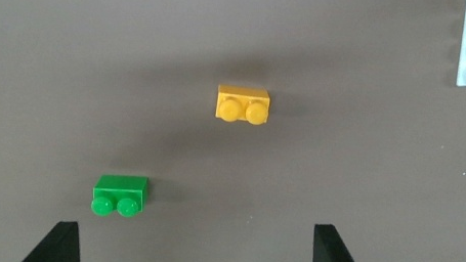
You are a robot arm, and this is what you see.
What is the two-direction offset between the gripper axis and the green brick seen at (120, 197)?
left: 4.7 inches, down: 4.4 inches

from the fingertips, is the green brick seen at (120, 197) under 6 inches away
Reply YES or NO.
NO

